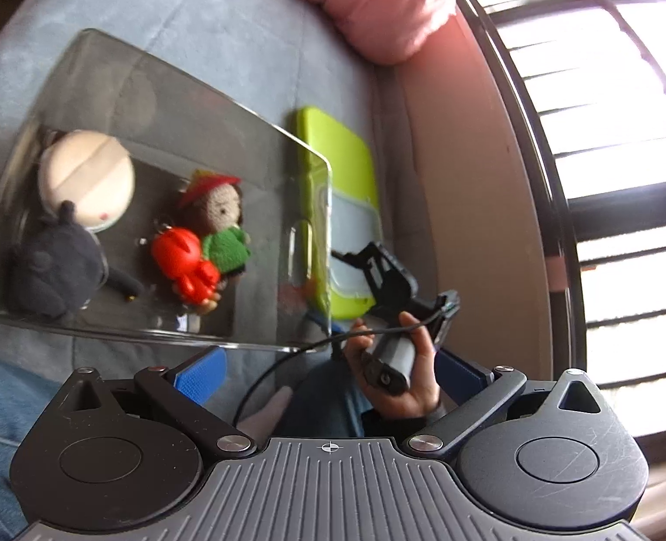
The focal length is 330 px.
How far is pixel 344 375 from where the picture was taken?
410mm

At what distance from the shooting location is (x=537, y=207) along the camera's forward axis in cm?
60.9

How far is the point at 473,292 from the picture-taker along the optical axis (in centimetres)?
64.8

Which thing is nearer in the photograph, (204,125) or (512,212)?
(204,125)

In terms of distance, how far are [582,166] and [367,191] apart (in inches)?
20.08

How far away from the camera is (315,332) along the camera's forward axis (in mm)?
461

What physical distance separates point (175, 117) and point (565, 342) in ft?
2.624

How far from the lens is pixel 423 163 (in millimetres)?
751

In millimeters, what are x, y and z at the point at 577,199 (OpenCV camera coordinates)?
(537, -156, 560)

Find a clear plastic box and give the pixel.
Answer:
(110,91)

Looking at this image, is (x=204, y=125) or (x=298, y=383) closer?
(x=204, y=125)

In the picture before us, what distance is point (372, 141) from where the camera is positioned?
0.748 m

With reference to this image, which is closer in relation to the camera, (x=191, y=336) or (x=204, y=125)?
(x=191, y=336)

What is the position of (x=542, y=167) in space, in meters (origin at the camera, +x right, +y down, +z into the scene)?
(0.476, -0.234, 0.608)

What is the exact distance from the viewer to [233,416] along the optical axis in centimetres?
37.0

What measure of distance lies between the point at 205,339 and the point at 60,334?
0.171 metres

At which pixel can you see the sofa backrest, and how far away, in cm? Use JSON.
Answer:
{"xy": [468, 201], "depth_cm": 67.5}

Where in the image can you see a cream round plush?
(86,180)

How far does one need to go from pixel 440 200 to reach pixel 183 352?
0.616 metres

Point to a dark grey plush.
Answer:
(56, 269)

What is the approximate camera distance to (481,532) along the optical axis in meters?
0.036
